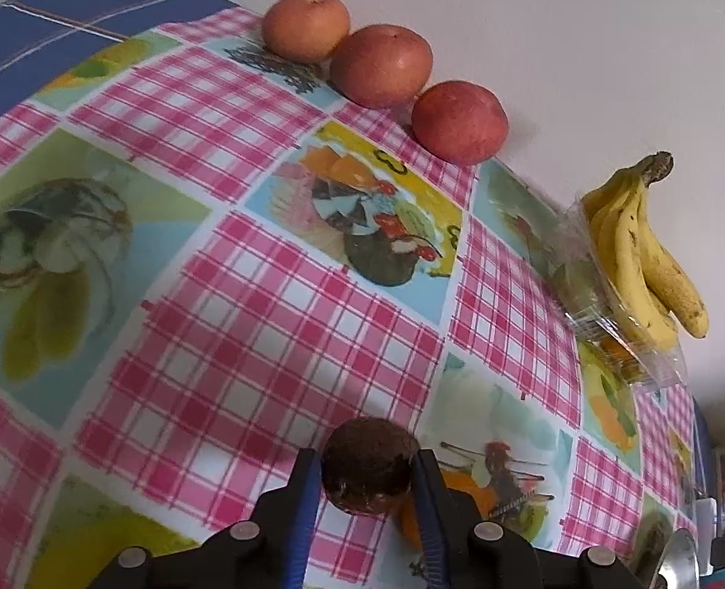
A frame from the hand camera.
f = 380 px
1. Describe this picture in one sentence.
A gripper is at a dark brown round object on a table with a patterned cloth, with three reddish round items along the wall and bananas in a clear plastic container to the right.
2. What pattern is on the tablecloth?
It has pink and white checked squares alternating with printed pictures of food.
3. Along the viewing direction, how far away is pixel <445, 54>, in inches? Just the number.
12.0
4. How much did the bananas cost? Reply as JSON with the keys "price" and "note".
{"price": null, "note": "The price can't be told from the photo."}
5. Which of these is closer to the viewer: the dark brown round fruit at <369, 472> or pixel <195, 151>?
dark brown round fruit at <369, 472>
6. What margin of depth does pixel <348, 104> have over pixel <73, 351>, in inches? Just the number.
6.5
